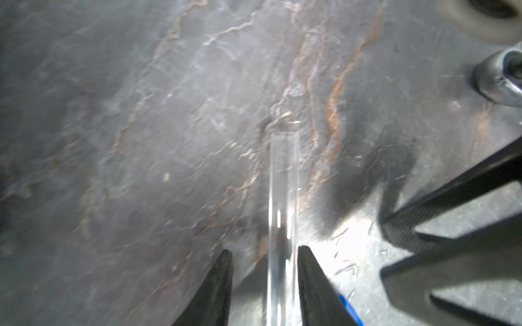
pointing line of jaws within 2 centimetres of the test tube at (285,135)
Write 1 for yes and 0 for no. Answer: 0
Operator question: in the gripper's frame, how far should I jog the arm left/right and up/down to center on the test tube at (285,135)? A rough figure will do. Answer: Move 1 centimetre to the right and 5 centimetres up.
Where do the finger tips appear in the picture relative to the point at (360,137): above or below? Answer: In the picture, the finger tips are below the point at (360,137).
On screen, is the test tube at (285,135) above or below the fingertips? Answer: In the photo, the test tube at (285,135) is above the fingertips.
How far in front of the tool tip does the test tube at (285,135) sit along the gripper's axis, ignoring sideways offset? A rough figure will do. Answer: Roughly 4 centimetres ahead of the tips.
